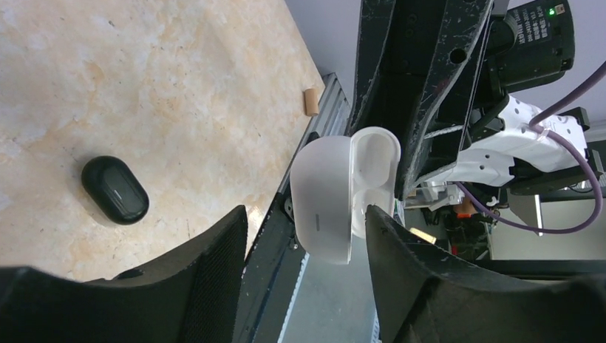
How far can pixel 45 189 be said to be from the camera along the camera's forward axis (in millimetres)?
253

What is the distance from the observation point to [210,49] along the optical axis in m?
0.433

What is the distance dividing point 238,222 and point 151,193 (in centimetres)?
24.6

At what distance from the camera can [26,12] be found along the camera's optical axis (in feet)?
0.852

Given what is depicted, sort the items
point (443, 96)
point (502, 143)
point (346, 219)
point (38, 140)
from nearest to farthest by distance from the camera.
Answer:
1. point (346, 219)
2. point (443, 96)
3. point (38, 140)
4. point (502, 143)

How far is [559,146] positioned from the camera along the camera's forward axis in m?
0.378

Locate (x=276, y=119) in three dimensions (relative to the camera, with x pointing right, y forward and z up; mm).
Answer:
(-45, 546, 89)

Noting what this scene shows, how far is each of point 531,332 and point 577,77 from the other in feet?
2.611

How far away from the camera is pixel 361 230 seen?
0.520 feet

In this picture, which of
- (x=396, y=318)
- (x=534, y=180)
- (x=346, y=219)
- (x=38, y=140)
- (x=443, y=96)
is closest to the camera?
(x=396, y=318)

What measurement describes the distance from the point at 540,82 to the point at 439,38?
149 mm

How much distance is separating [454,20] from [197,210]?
0.321 metres

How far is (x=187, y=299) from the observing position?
0.232 feet

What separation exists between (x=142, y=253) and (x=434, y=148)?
28.3cm

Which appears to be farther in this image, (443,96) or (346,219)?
(443,96)

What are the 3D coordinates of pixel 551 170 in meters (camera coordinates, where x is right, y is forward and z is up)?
(0.335, 0.421, 0.001)

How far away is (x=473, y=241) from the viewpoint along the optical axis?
5.371 m

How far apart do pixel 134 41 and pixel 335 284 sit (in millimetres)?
526

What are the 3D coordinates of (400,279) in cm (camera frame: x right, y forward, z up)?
(2.8, 9.3, -3.1)

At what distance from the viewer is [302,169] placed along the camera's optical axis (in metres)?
0.126

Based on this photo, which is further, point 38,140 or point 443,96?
point 38,140

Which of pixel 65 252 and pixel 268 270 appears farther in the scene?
pixel 268 270

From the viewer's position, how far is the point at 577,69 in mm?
605
